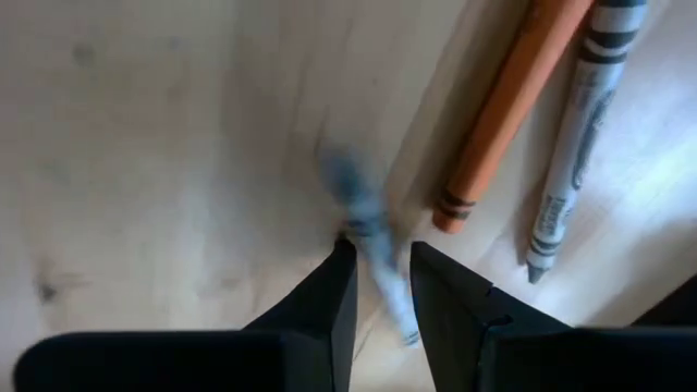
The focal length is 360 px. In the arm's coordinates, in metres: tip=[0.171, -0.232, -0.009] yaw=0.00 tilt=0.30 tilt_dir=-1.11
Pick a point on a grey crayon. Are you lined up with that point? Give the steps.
Grey crayon: pixel (576, 130)
Going straight down, the gripper lands at: (387, 248)
Gap right in the picture ~ 0.044 m
Gap up in the picture ~ 0.041 m
Picture right, in the arm's axes = (cos(yaw), sin(yaw)) = (cos(0.00), sin(0.00)) = (1.000, 0.000)
Picture up, in the arm's axes = (-sin(yaw), cos(yaw)) = (0.000, 1.000)
Move = gap right * picture right + gap up * picture up = 0.044 * (1.000, 0.000) + 0.041 * (0.000, 1.000) = (0.044, 0.041) m
Goal = tip + move = (0.171, -0.232) + (0.044, 0.041) = (0.215, -0.191) m
Distance to move = sqrt(0.044**2 + 0.041**2) = 0.060 m
Lined up (within 0.02 m)? 0.060 >= 0.02, so no
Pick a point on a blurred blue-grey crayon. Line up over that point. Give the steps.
Blurred blue-grey crayon: pixel (370, 245)
Going straight down, the gripper lands at: (387, 248)
Gap right in the picture ~ -0.005 m
Gap up in the picture ~ 0.001 m
Picture right, in the arm's axes = (cos(yaw), sin(yaw)) = (cos(0.00), sin(0.00)) = (1.000, 0.000)
Picture up, in the arm's axes = (-sin(yaw), cos(yaw)) = (0.000, 1.000)
Move = gap right * picture right + gap up * picture up = -0.005 * (1.000, 0.000) + 0.001 * (0.000, 1.000) = (-0.005, 0.001) m
Goal = tip + move = (0.171, -0.232) + (-0.005, 0.001) = (0.166, -0.231) m
Distance to move = sqrt((-0.005)**2 + 0.001**2) = 0.005 m
Lined up to begin with (within 0.02 m)? 0.005 < 0.02, so yes
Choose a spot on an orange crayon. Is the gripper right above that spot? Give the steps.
Orange crayon: pixel (501, 109)
Going straight down, the gripper lands at: (387, 248)
Gap right in the picture ~ 0.022 m
Gap up in the picture ~ 0.048 m
Picture right, in the arm's axes = (cos(yaw), sin(yaw)) = (cos(0.00), sin(0.00)) = (1.000, 0.000)
Picture up, in the arm's axes = (-sin(yaw), cos(yaw)) = (0.000, 1.000)
Move = gap right * picture right + gap up * picture up = 0.022 * (1.000, 0.000) + 0.048 * (0.000, 1.000) = (0.022, 0.048) m
Goal = tip + move = (0.171, -0.232) + (0.022, 0.048) = (0.193, -0.184) m
Distance to move = sqrt(0.022**2 + 0.048**2) = 0.053 m
Lined up (within 0.02 m)? 0.053 >= 0.02, so no
